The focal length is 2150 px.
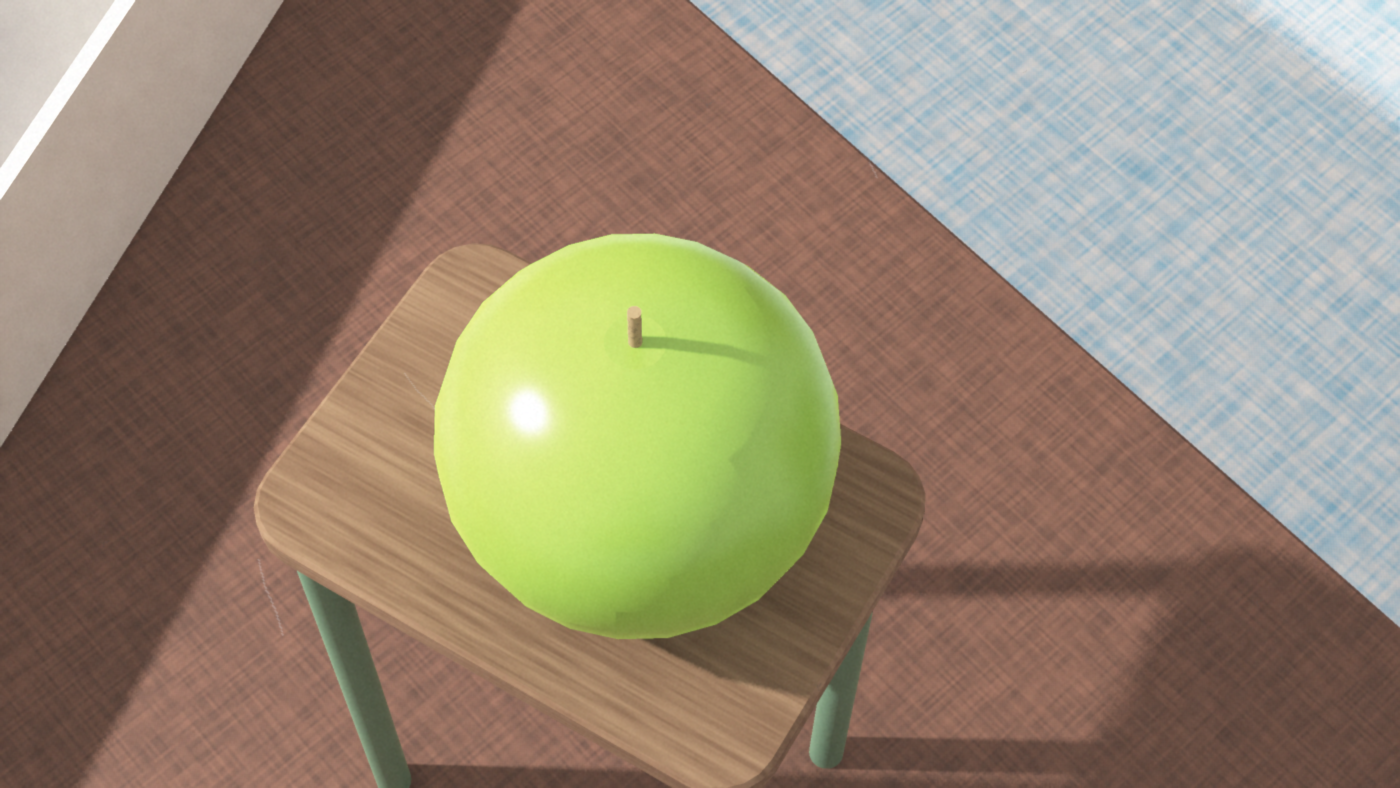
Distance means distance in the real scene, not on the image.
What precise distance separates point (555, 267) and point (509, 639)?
8.0cm

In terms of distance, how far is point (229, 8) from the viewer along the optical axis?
67.2cm

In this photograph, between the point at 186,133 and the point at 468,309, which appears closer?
the point at 468,309

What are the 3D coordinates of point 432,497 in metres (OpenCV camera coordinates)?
(-0.055, 0.021, 0.438)

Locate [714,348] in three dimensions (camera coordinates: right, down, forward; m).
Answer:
(0.003, -0.008, 0.376)

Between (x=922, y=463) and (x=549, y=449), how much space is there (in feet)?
0.900

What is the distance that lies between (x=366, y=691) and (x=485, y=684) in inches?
3.38

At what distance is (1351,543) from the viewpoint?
1.517 metres

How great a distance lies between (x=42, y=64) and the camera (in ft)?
2.265

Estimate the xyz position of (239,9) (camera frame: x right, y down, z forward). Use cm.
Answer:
(-14.6, -12.2, 67.9)

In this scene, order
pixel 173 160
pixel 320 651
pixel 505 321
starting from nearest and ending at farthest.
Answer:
pixel 505 321 → pixel 320 651 → pixel 173 160

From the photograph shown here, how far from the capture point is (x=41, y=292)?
0.619 m

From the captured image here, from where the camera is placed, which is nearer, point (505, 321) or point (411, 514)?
point (505, 321)

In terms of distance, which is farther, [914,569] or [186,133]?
[186,133]

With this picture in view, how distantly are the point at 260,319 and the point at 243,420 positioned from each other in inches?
1.37

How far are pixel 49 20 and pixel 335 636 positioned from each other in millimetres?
310

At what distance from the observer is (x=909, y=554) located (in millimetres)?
615

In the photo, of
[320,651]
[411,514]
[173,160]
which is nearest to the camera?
[411,514]

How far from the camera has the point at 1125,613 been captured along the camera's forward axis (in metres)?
0.607

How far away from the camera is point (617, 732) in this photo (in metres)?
0.414

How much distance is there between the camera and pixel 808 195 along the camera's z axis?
0.674 m

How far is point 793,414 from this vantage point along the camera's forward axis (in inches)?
15.00

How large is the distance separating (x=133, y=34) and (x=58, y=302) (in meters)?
0.082
